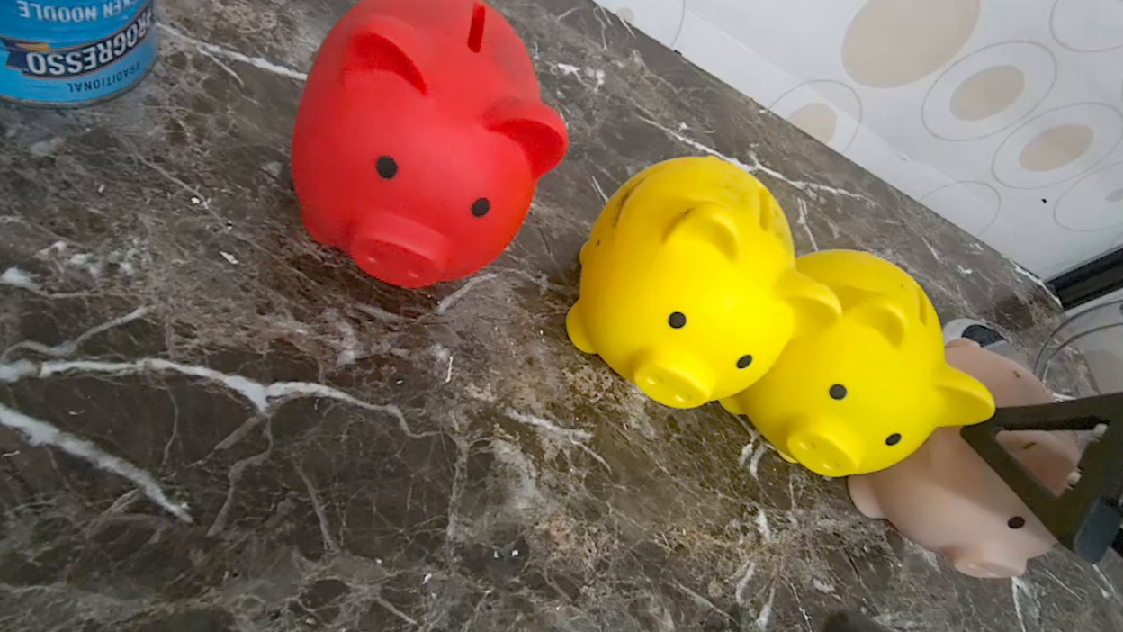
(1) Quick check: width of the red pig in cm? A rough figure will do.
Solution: 9 centimeters
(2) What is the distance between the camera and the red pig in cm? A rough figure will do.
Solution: 21 centimeters
